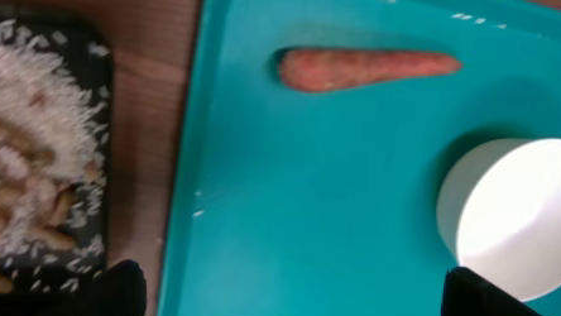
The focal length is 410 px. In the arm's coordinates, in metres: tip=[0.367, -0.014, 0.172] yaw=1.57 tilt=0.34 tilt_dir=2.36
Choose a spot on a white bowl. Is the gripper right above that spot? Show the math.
White bowl: pixel (523, 199)
Spot straight below the gripper: (228, 131)
Offset right in the picture ≈ 0.233 m
Offset up in the picture ≈ -0.064 m
Picture right, in the arm's axes = (cos(yaw), sin(yaw)) = (cos(1.57), sin(1.57)) = (0.001, 1.000)
Picture up, in the arm's axes = (-sin(yaw), cos(yaw)) = (-1.000, 0.001)
Move = offset right · picture right + offset up · picture up = 0.233 · (0.001, 1.000) + (-0.064) · (-1.000, 0.001) = (0.064, 0.233) m
Target = tip + move = (0.367, -0.014) + (0.064, 0.233) = (0.431, 0.219) m
Length of the move = √(0.064² + 0.233²) = 0.242 m
Lined up (within 0.02 m)? 0.242 ≥ 0.02, so no
